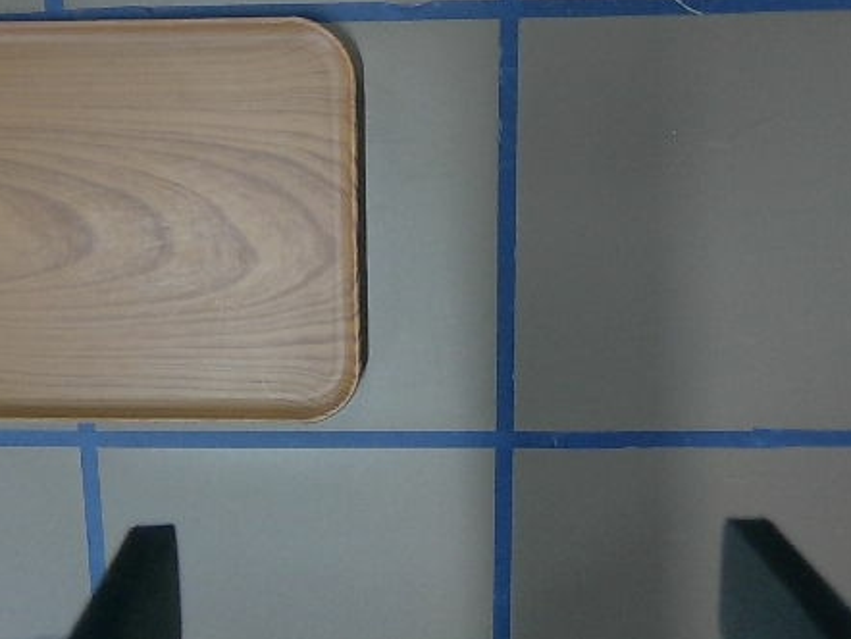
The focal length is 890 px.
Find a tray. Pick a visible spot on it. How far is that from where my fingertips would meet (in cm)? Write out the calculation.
Where the fingertips would meet: at (444, 544), depth ~ 16.0 cm
Tray: at (72, 220), depth ~ 50.1 cm
Ahead = object depth - fingertip depth = 50.1 - 16.0 = 34.1 cm
Right of the fingertips ~ -18.2 cm
Down from the fingertips ~ -6.0 cm
Total distance = sqrt(ahead**2 + right**2 + down**2) = sqrt(34.1**2 + (-18.2)**2 + (-6.0)**2) = 39.1 cm
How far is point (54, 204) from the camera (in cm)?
50.0
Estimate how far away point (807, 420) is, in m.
0.503
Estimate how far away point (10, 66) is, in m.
0.487
